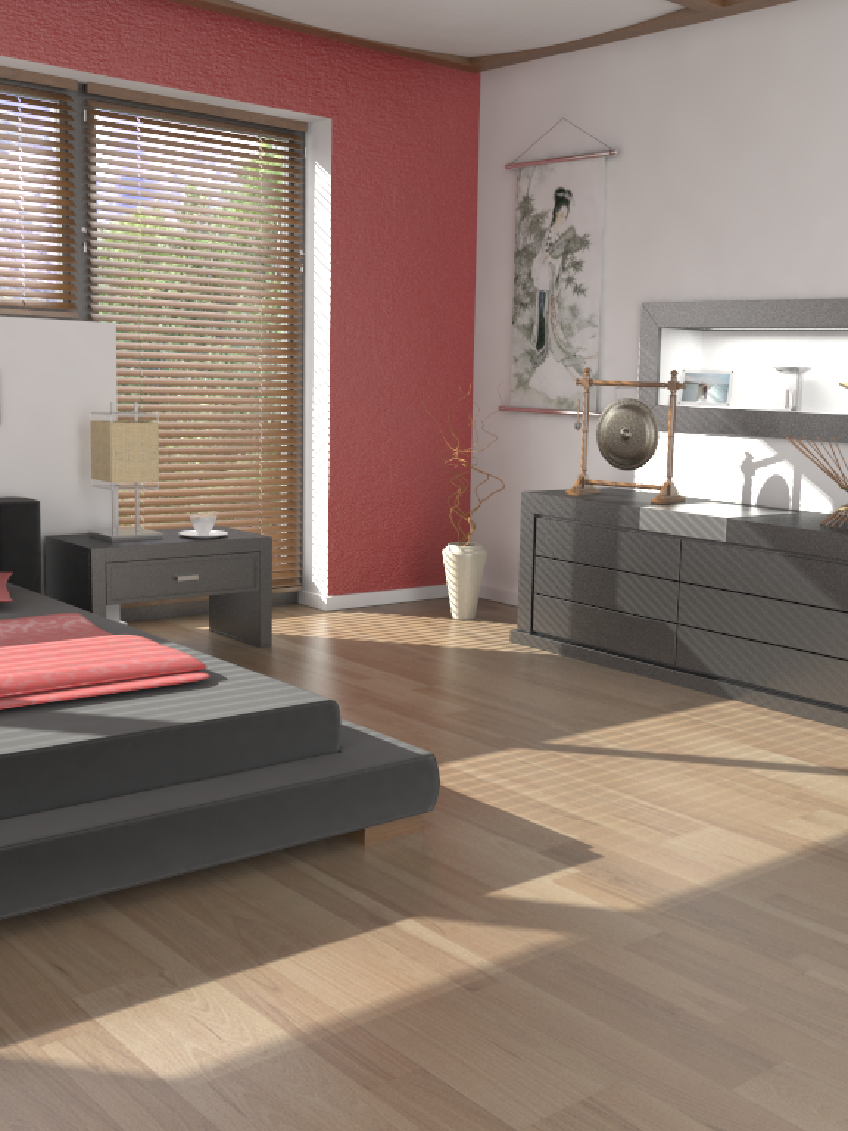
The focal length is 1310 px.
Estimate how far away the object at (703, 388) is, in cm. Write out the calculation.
Edges: (682, 390), (729, 390)
Actual size: about 19.2 cm
Size in pixels = 729 - 682 = 47 px
Depth = focal length * actual size / size in pixels = 1310 * 19.2 / 47 = 535.1 cm
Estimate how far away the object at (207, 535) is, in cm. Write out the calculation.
Edges: (178, 534), (227, 533)
Actual size: about 18.4 cm
Size in pixels = sqrt((227 - 178)^2 + (534 - 533)^2) = 49 px
Depth = focal length * actual size / size in pixels = 1310 * 18.4 / 49 = 491.9 cm
